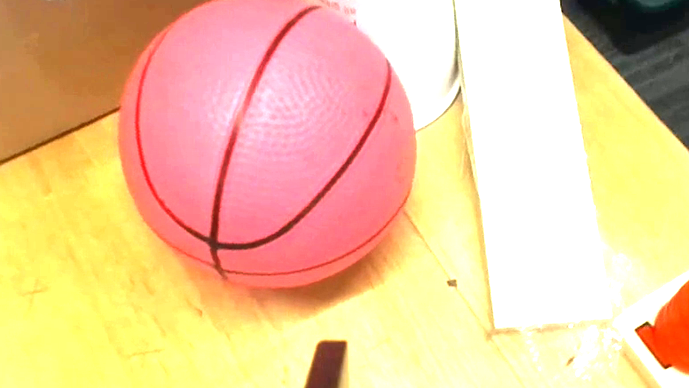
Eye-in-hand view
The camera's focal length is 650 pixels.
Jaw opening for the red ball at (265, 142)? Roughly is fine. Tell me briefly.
It's about 111 mm across.
